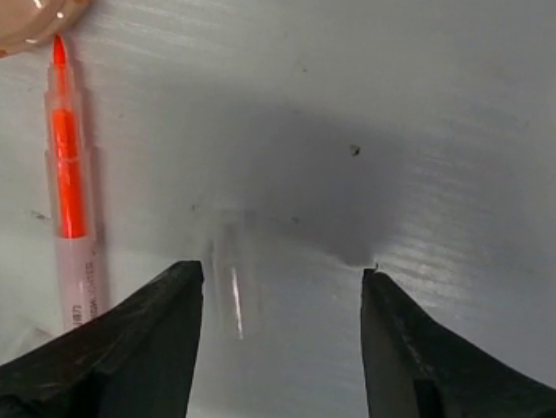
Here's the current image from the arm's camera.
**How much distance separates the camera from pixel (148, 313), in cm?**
10.9 centimetres.

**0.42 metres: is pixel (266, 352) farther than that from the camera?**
No.

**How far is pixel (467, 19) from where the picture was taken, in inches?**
5.3 inches.

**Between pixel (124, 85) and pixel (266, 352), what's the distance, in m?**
0.079 metres.

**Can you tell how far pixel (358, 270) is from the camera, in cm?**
16.0 centimetres.

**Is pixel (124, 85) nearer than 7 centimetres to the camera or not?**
No.

